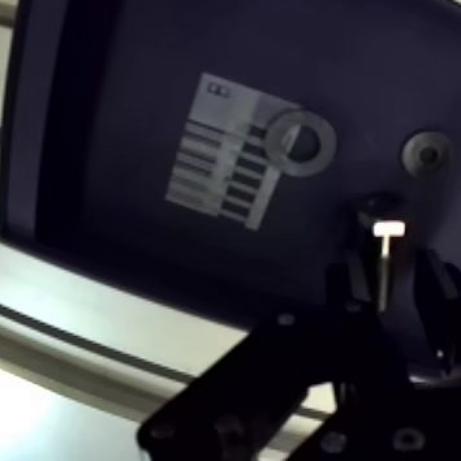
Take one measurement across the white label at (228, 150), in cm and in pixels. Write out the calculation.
Physical size: about 3.0 cm
Endpoints: (182, 136), (267, 163)
Size in pixels = sqrt((267 - 182)^2 + (163 - 136)^2) = 89 px
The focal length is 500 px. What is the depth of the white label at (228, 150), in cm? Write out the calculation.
Distance from the camera = focal length * physical size / size in pixels = 500 * 3.0 / 89 = 16.9 cm
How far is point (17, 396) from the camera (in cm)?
23.9
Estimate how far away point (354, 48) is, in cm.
14.8
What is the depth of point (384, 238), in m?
0.167
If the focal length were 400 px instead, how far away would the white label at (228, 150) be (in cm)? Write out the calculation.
Distance from the camera = focal length * physical size / size in pixels = 400 * 3.0 / 89 = 13.5 cm
